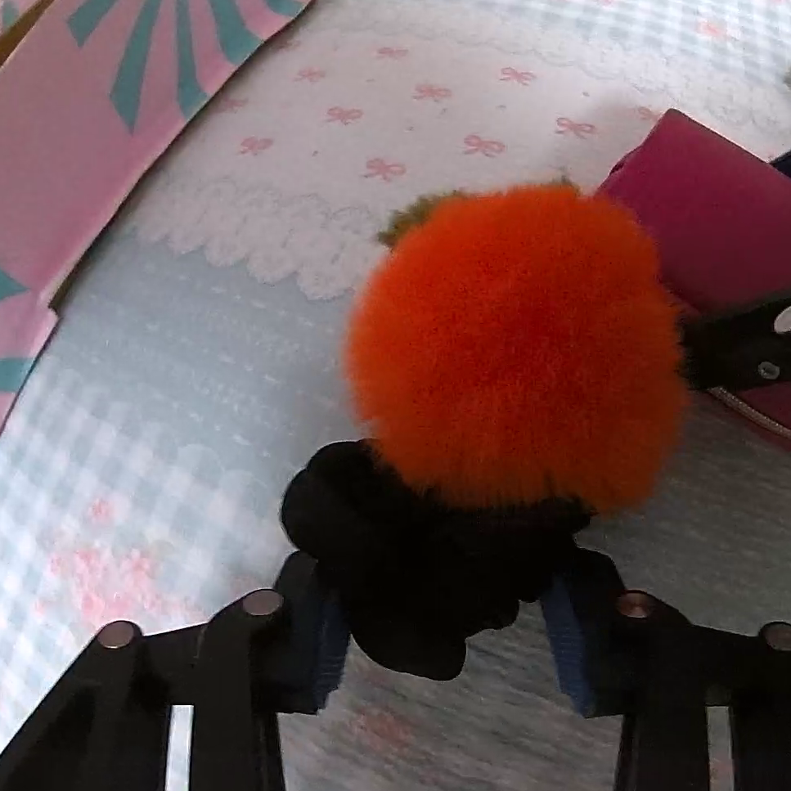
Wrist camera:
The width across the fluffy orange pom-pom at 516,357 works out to 6.5 cm.
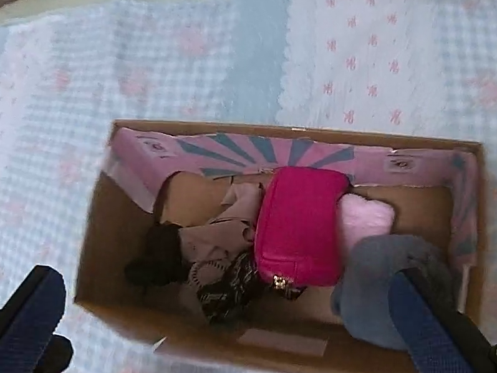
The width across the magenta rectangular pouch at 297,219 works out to 6.4 cm.
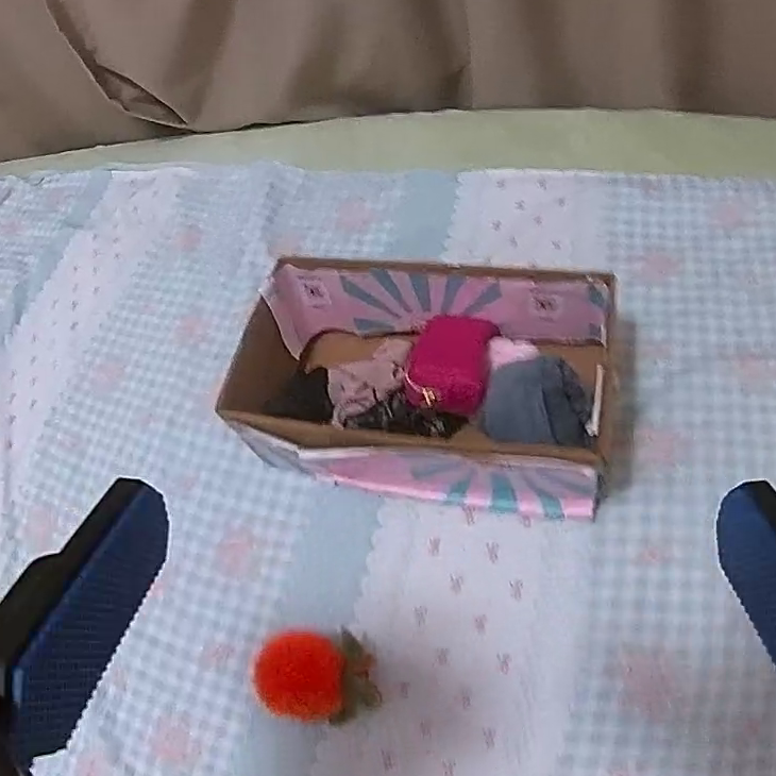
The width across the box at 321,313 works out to 20.3 cm.
